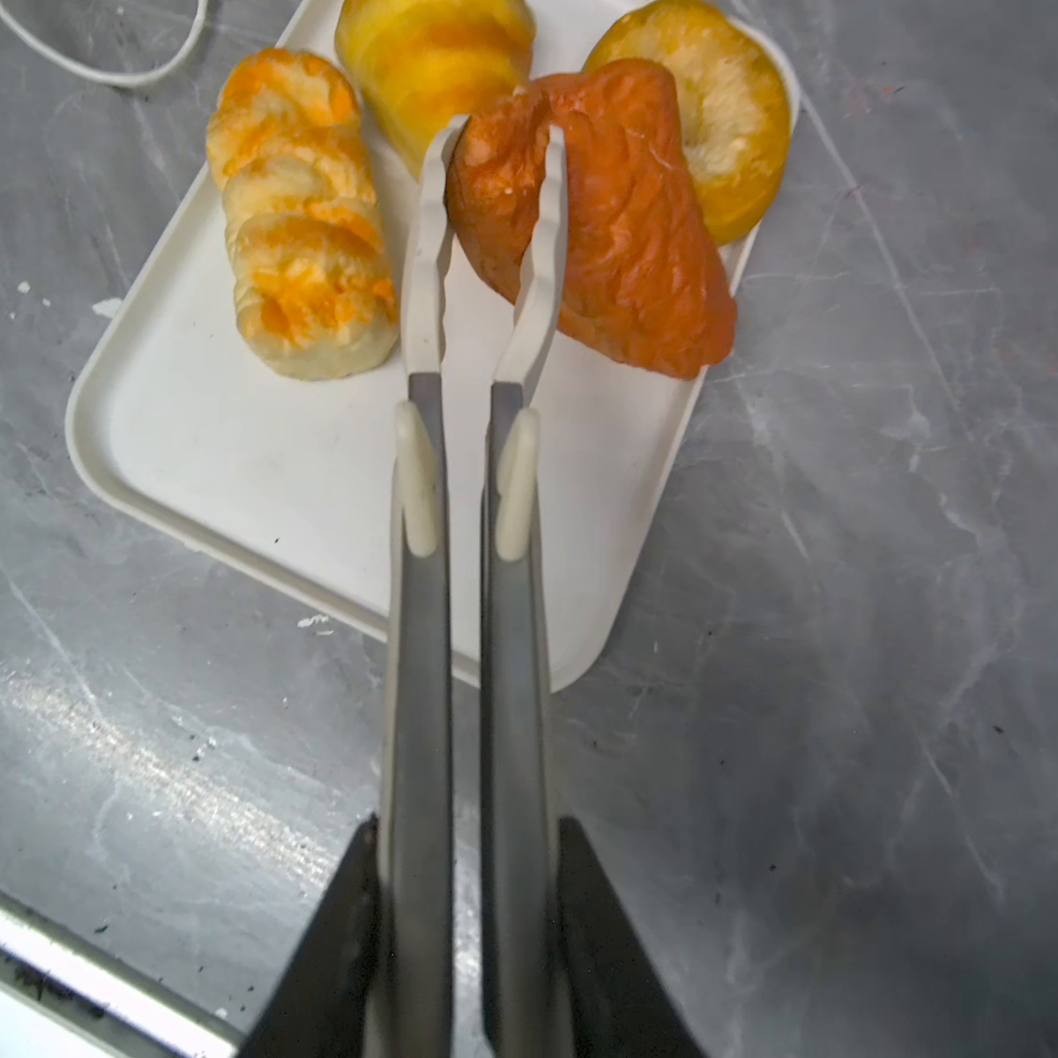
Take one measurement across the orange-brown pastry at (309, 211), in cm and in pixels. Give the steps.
Actual size ≈ 5.5 cm
Opposite edges: (226, 228), (375, 198)
Size in pixels = √((375 - 226)² + (228 - 198)²) = 152 px
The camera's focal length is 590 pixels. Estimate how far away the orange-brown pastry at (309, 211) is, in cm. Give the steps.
Depth = focal length × actual size / size in pixels = 590 × 5.5 / 152 = 21.3 cm
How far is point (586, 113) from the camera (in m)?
0.171
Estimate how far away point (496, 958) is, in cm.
6.5
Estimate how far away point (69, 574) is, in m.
0.226
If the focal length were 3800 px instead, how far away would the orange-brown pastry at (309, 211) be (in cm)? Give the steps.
Depth = focal length × actual size / size in pixels = 3800 × 5.5 / 152 = 137.5 cm
